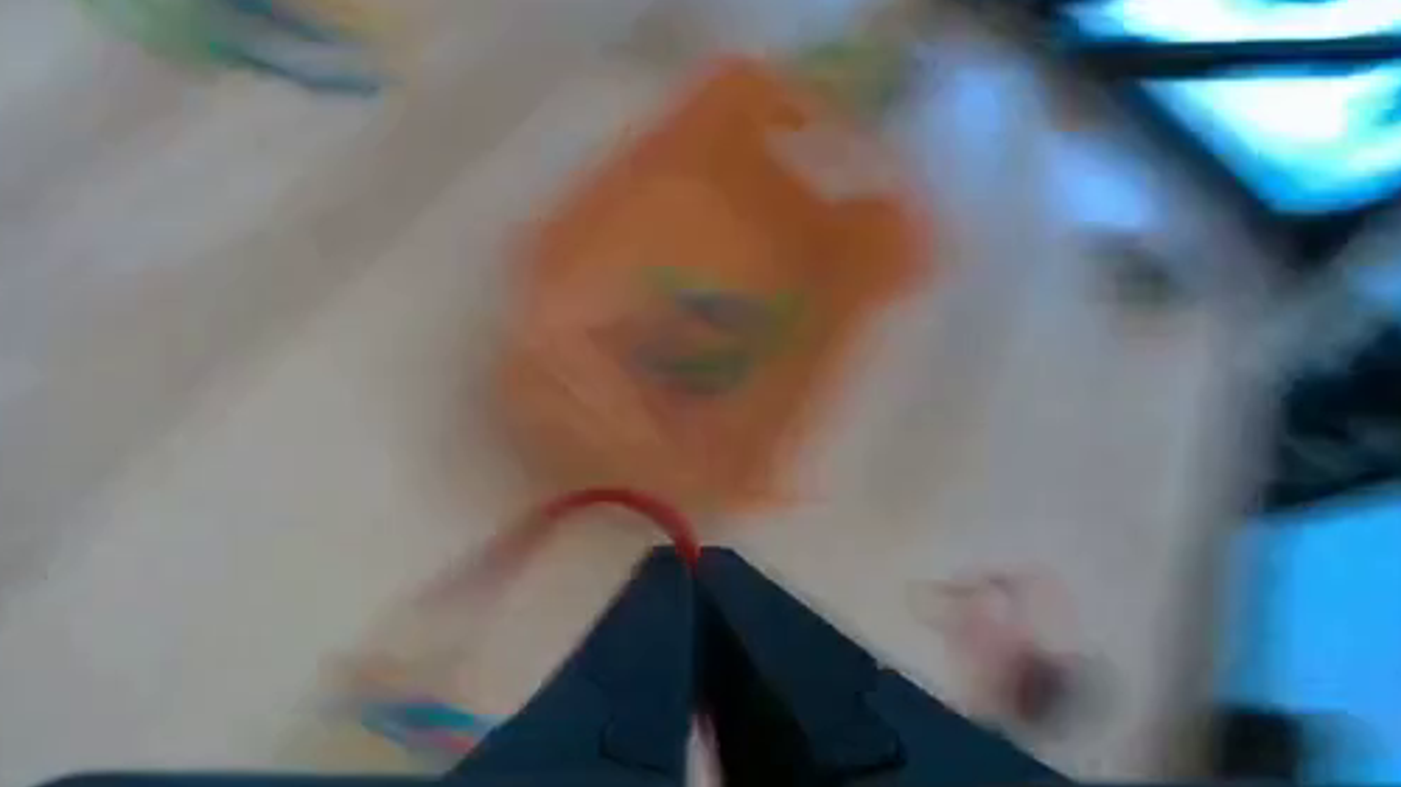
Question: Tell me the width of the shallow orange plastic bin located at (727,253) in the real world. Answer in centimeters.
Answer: Something like 13.9 cm.

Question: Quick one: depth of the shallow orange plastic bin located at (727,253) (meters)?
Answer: Estimated at 0.450 m.

